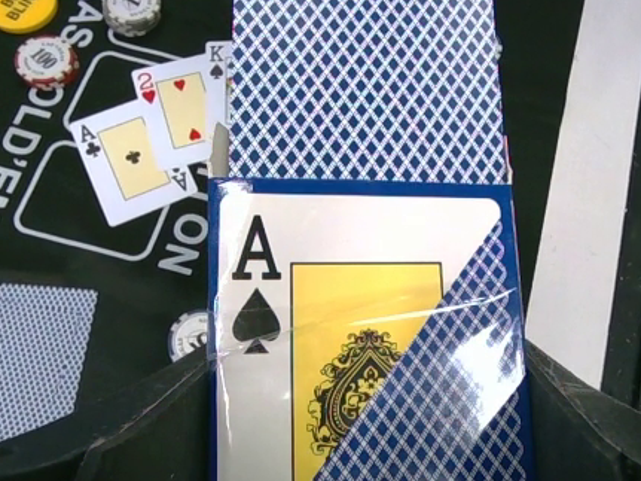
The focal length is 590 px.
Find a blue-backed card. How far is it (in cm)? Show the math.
Location: (365, 60)
Edge pixels: (234, 56), (499, 63)
Span in pixels = sqrt((499 - 234)^2 + (63 - 56)^2) = 265 px
Physical span: about 6.0 cm
Distance = focal length * physical span / span in pixels = 590 * 6.0 / 265 = 13.4 cm
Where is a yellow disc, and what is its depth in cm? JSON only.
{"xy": [20, 3], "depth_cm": 43.1}
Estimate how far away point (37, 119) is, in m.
0.407
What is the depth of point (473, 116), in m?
0.133
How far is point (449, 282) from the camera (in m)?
0.122
